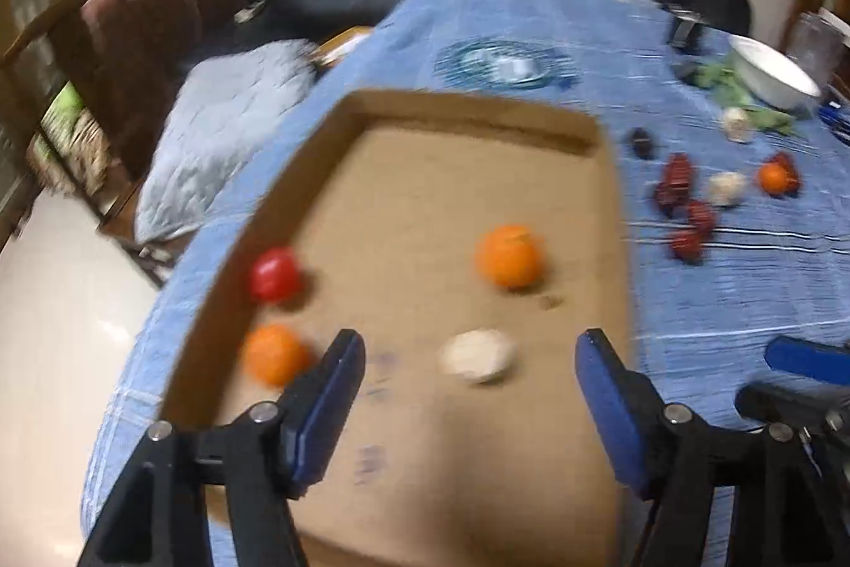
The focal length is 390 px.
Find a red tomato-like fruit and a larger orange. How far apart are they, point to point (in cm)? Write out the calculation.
Red tomato-like fruit: pixel (276, 274), depth ≈ 18.7 cm
Larger orange: pixel (509, 257), depth ≈ 19.6 cm
Difference across the image ≈ 12.4 cm
Depth difference = 19.6 − 18.7 = 0.9 cm
Straight-line distance = √(difference across the image² + depth difference²) = √(12.4² + 0.9²) = 12.4 cm
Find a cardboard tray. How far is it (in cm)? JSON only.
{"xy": [469, 103], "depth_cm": 27.8}
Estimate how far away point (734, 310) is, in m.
0.21
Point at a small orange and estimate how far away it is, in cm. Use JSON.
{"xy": [274, 354], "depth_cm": 15.8}
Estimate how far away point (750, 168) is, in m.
0.30
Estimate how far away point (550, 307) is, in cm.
20.8
